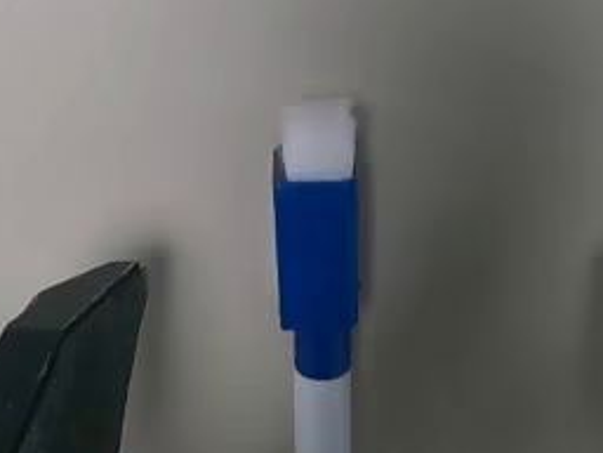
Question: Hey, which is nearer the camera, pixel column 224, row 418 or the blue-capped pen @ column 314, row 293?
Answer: the blue-capped pen @ column 314, row 293

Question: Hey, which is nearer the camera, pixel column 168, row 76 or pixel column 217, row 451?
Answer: pixel column 168, row 76

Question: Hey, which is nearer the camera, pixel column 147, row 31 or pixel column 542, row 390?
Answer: pixel column 147, row 31

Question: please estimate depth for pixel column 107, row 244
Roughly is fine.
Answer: approx. 14 cm

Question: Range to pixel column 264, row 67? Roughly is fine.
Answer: approx. 13 cm

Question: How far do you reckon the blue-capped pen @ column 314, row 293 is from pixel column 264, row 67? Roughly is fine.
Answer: approx. 3 cm

